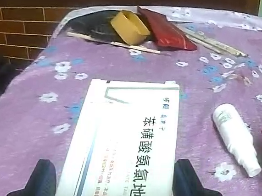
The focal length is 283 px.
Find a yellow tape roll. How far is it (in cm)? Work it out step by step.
Location: (131, 25)
Endpoints: (117, 13), (141, 42)
Apparent size = √((141 − 117)² + (42 − 13)²) = 38 px
Actual size ≈ 7.1 cm
Distance = focal length × actual size ÷ apparent size = 283 × 7.1 ÷ 38 = 52.9 cm
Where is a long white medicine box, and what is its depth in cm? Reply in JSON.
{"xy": [121, 176], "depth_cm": 11.6}
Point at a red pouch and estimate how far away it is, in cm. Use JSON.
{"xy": [167, 35], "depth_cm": 52.2}
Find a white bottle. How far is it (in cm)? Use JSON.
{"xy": [236, 140], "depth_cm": 27.3}
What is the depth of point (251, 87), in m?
0.400
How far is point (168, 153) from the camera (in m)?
0.120
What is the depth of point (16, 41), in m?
1.040
